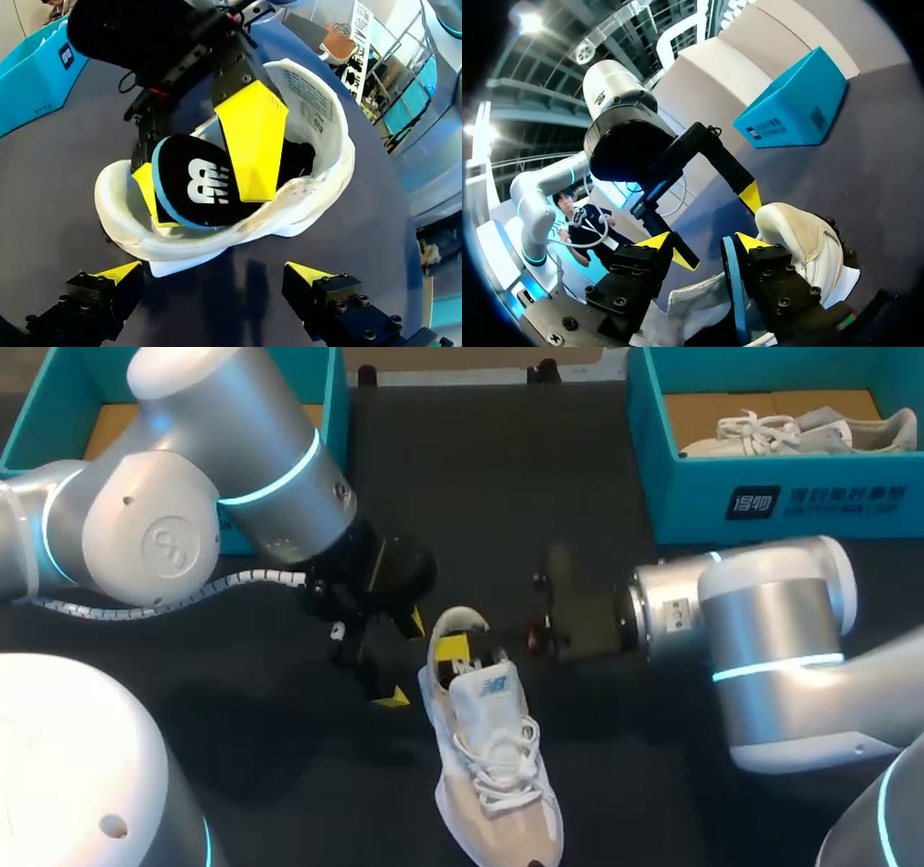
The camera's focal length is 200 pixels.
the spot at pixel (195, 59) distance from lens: 0.102 m
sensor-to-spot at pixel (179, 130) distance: 0.261 m
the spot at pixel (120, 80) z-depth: 0.300 m
